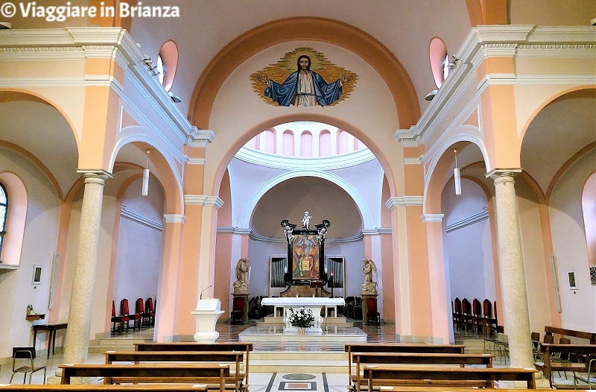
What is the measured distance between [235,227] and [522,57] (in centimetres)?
1312

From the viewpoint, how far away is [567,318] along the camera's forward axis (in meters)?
11.2

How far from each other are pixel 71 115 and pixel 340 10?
7.06 meters

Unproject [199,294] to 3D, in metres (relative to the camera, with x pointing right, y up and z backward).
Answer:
(-2.50, -2.48, -11.26)

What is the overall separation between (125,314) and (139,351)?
8.39 m

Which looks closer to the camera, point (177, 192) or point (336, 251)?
point (177, 192)

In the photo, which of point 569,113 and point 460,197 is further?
point 460,197

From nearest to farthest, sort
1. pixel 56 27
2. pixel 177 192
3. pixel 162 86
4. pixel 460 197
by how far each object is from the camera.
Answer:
1. pixel 56 27
2. pixel 162 86
3. pixel 177 192
4. pixel 460 197

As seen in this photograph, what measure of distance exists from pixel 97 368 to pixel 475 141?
672 cm

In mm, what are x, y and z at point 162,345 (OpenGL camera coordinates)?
(-2014, -2225, -6633)

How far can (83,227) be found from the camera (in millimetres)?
6941

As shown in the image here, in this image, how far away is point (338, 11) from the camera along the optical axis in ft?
37.2

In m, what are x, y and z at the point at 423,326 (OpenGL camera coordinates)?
(3.09, -3.22, -10.95)

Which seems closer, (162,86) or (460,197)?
(162,86)

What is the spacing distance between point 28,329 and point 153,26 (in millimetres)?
7681

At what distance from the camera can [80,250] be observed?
688 centimetres

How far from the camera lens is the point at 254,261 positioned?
67.8 ft

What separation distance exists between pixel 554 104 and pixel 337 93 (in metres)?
5.72

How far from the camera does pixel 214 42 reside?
455 inches

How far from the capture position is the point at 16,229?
34.3ft

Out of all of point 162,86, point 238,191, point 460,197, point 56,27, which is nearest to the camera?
point 56,27

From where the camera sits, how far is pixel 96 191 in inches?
280

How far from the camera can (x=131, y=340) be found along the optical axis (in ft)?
39.3
